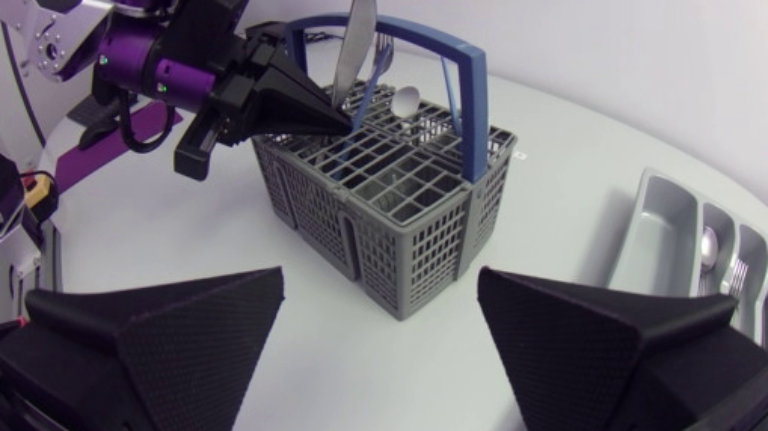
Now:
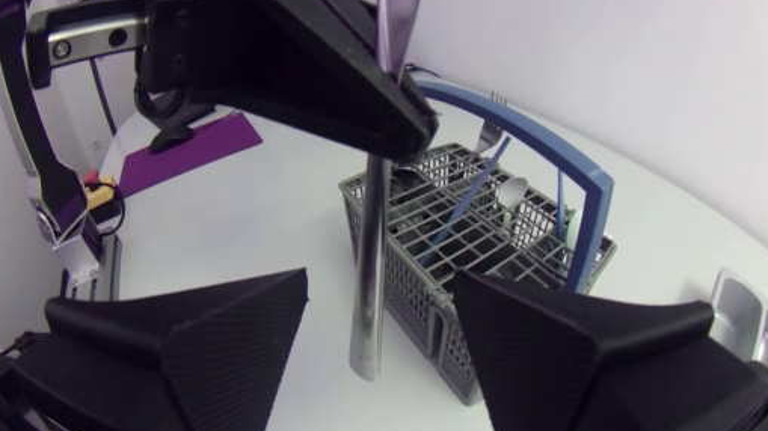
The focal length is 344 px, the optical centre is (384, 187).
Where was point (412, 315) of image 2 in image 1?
[327, 234]
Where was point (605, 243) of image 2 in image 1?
[503, 135]
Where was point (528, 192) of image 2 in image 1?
[422, 104]
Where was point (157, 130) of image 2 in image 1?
[84, 128]
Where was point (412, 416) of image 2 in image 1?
[345, 339]
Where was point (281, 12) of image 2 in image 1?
moved
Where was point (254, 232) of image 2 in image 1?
[179, 198]
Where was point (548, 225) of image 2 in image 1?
[444, 127]
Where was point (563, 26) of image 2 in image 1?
out of view
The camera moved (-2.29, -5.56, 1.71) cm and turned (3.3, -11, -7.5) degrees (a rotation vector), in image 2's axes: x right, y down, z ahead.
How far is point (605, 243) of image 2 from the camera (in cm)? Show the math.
Same point in image 1: (503, 135)
Lens distortion: too large to triangulate
Depth by eye ≈ 23.0 cm
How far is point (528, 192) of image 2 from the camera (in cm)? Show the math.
Same point in image 1: (422, 104)
Lens distortion: too large to triangulate
Depth by eye ≈ 30.6 cm
